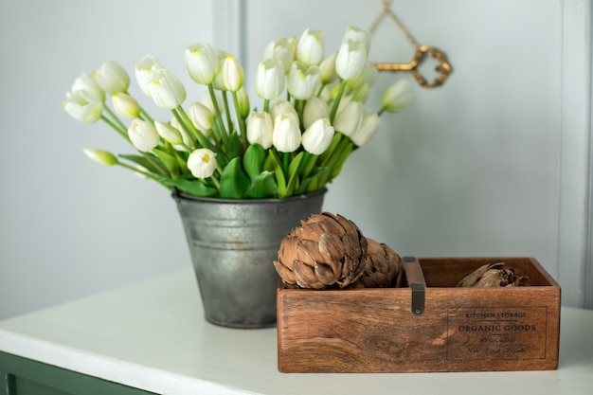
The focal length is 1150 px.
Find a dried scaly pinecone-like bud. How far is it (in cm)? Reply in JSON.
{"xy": [322, 253], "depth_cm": 116.3}
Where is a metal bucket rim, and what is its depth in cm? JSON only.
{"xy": [243, 201], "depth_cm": 129.2}
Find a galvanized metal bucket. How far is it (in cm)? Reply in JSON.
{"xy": [241, 253], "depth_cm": 131.8}
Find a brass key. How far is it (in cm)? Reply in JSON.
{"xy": [417, 62], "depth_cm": 150.1}
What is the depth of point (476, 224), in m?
1.500
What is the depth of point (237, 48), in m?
1.646
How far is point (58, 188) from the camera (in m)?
1.930
